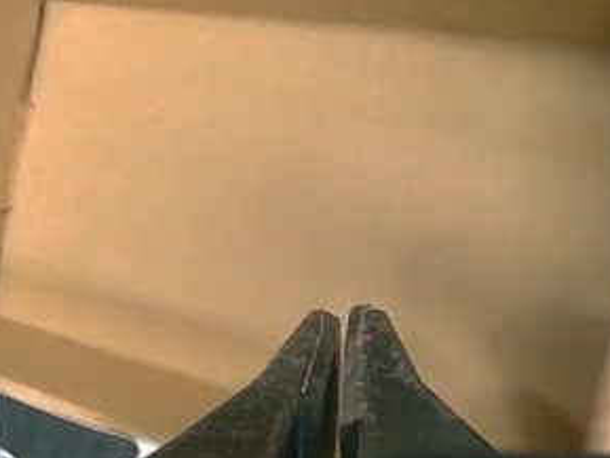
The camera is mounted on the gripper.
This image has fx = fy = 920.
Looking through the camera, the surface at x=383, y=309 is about 21 centimetres away.
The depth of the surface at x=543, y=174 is 20 centimetres.
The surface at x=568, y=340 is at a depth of 20 centimetres.
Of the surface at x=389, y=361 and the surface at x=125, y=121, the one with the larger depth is the surface at x=125, y=121.
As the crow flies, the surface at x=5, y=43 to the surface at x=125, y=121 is 4 centimetres.
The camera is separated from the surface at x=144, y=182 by 24 centimetres.
